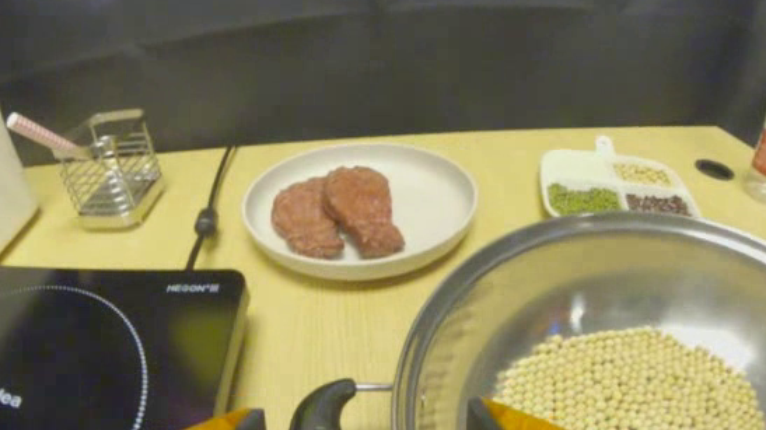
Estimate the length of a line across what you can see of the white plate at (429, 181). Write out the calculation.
True size ~ 21.2 cm
Opposite edges: (242, 211), (474, 211)
Size in pixels = 474 - 242 = 232 px
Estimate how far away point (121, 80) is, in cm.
53.9
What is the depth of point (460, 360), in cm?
21.2
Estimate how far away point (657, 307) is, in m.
0.243
